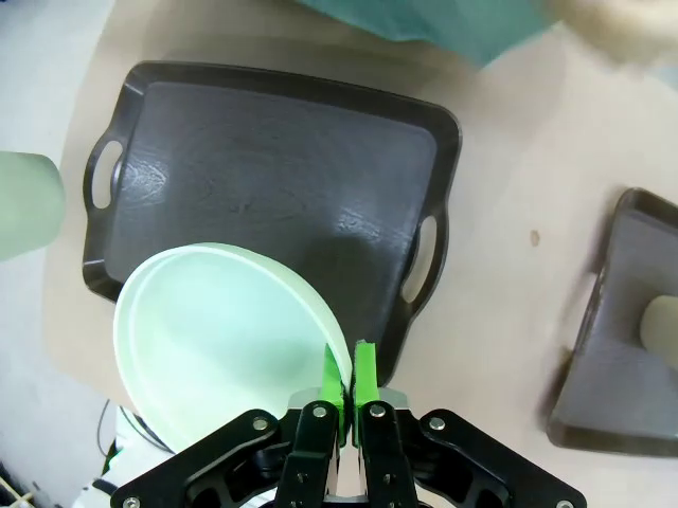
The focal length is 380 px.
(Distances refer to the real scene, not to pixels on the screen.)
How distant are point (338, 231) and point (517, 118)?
217 mm

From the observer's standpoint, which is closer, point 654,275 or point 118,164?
point 654,275

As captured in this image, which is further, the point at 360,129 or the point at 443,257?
the point at 360,129

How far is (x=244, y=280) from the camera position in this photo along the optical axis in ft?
0.49

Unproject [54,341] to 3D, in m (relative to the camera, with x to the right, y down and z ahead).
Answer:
(-0.433, 0.122, 0.463)

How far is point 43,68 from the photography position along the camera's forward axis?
4.093 feet

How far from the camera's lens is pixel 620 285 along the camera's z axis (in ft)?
1.10

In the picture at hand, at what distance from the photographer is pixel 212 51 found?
38.6cm

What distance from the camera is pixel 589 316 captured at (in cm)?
34.3

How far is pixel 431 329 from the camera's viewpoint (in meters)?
0.38

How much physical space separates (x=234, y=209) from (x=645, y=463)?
61.4 centimetres

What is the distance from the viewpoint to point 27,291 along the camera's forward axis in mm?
1467

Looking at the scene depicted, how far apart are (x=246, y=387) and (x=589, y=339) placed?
35.5cm

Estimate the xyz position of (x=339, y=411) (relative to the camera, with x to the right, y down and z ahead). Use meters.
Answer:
(0.000, 0.046, 0.111)

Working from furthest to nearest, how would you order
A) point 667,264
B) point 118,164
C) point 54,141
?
1. point 54,141
2. point 118,164
3. point 667,264

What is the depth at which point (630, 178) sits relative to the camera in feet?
1.07

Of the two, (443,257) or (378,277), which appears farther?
(378,277)

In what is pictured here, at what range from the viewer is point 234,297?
0.16 meters

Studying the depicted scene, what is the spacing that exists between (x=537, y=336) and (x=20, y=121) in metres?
2.10

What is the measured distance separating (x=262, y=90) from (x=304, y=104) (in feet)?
0.16

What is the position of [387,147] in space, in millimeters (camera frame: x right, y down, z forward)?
(46, -111, 364)

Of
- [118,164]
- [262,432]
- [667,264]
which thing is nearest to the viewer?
[262,432]

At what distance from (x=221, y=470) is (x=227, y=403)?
9.1cm
